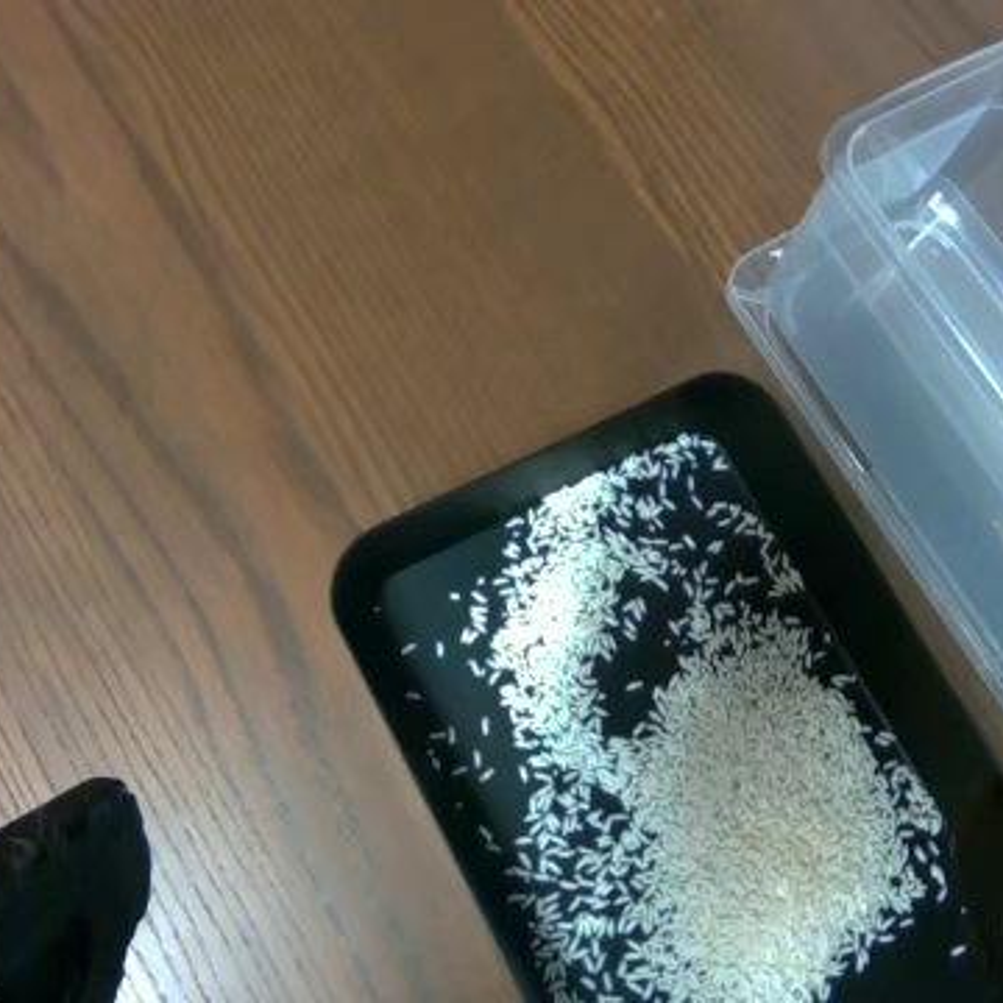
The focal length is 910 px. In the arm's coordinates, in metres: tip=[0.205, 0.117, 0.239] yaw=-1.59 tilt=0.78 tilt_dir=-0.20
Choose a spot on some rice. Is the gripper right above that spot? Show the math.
Rice: at (748, 795)
Where the gripper would land: (416, 799)
Gap right in the image ≈ 0.125 m
Gap up in the image ≈ 0.002 m
Image right, in the arm's axes = (cos(yaw), sin(yaw)) = (cos(-1.59), sin(-1.59)) = (-0.019, -1.000)
Image up, in the arm's axes = (-sin(yaw), cos(yaw)) = (1.000, -0.019)
Move = gap right × image right + gap up × image up = 0.125 × (-0.019, -1.000) + 0.002 × (1.000, -0.019) = (0.000, -0.125) m
New position = tip + move = (0.205, 0.117) + (0.000, -0.125) = (0.205, -0.008) m
Length of the move = √(0.000² + (-0.125)²) = 0.125 m
Lined up (within 0.02 m)? 0.125 ≥ 0.02, so no
